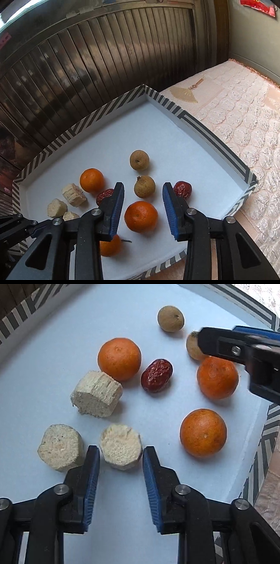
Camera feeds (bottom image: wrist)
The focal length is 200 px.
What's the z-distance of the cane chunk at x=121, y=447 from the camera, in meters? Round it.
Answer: 0.12 meters
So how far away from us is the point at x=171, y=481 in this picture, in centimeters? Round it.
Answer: 9 centimeters
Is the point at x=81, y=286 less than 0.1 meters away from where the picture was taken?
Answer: no
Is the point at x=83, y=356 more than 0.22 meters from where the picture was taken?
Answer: no
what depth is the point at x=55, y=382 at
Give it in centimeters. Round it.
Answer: 14 centimeters
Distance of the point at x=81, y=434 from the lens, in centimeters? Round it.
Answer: 14 centimeters
